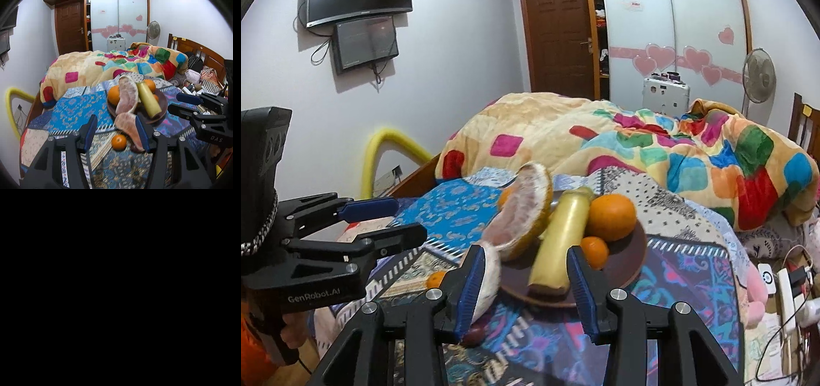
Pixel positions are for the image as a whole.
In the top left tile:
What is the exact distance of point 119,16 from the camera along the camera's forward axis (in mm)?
1446

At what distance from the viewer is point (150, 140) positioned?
0.069 meters

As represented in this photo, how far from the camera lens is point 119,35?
1.551 metres

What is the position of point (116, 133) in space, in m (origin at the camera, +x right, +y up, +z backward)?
(-0.002, -0.097, -0.207)

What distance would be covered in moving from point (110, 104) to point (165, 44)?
6.178ft

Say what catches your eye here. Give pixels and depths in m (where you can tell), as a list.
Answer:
- pale yellow cylindrical fruit (148,100): 0.219 m
- large pomelo wedge (128,94): 0.225 m
- small mandarin (118,142): 0.163 m
- patterned bedspread (81,107): 0.276 m
- multicoloured patchwork blanket (116,65)

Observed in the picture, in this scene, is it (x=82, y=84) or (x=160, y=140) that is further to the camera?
(x=82, y=84)

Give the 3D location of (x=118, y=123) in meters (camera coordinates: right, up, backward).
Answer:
(0.005, -0.067, -0.198)

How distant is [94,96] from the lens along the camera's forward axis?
1.031ft

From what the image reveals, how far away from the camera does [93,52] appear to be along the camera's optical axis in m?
0.876

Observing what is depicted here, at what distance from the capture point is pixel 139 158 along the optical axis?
14.9cm

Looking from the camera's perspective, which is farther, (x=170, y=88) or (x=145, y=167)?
(x=170, y=88)

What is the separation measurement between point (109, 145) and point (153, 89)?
0.213m

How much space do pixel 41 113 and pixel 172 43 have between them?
207.8 cm

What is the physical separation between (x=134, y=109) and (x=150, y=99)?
0.050 m

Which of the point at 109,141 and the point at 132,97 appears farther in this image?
the point at 132,97

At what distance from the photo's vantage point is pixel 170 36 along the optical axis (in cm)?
119.8

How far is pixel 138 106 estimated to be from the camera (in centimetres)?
26.6
